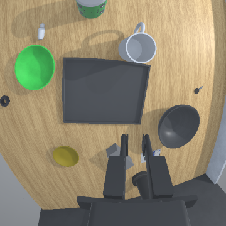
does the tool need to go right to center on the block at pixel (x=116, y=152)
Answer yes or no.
No.

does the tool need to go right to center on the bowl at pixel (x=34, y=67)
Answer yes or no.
No.

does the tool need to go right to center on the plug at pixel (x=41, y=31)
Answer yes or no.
No.

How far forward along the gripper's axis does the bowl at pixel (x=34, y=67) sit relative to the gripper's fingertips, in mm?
About 201 mm.

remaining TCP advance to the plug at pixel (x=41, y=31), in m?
About 0.198 m.

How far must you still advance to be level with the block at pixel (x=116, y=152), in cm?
About 20.2 cm.

